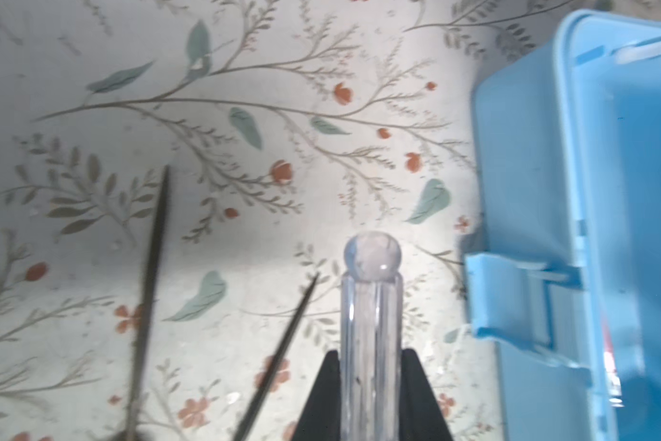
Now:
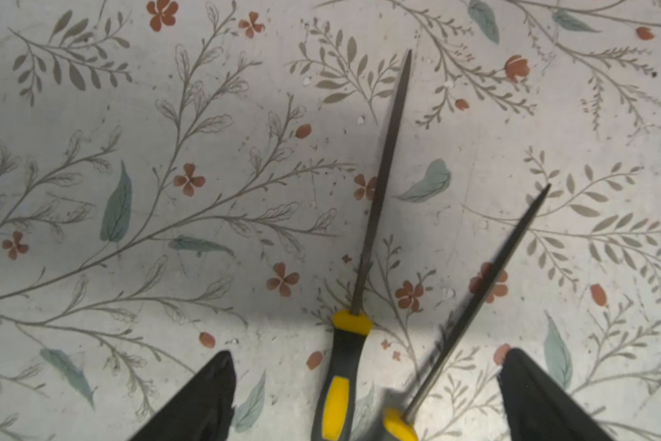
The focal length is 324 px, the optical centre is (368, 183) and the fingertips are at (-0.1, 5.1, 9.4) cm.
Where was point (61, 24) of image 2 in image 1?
out of view
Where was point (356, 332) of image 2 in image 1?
out of view
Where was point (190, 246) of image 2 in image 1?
out of view
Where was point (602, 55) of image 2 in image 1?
[353, 154]
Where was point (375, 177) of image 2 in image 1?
[140, 304]
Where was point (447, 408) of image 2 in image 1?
out of view
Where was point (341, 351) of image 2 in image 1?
out of view
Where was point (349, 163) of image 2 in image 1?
[105, 296]
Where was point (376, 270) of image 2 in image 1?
[152, 399]
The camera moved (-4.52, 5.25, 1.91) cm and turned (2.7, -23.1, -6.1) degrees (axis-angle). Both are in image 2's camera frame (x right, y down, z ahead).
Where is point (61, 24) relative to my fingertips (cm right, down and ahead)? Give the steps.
In image 1: out of view, so can't triangulate
Estimated depth ≈ 16.1 cm
Right of the camera ≈ -15.3 cm
Down from the camera ≈ -7.4 cm
From the fingertips = (right, down, depth) - fingertips = (-15.3, -7.4, 16.1) - (-0.1, 5.1, 9.4) = (-15.2, -12.5, 6.7) cm
Is that point where the fingertips would close? no
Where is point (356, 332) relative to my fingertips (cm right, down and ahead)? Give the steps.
In image 1: out of view, so can't triangulate
Estimated depth ≈ 13.5 cm
Right of the camera ≈ -0.5 cm
Down from the camera ≈ 5.8 cm
From the fingertips = (right, down, depth) - fingertips = (-0.5, 5.8, 13.5) - (-0.1, 5.1, 9.4) = (-0.4, 0.7, 4.1) cm
Is that point where the fingertips would close? no
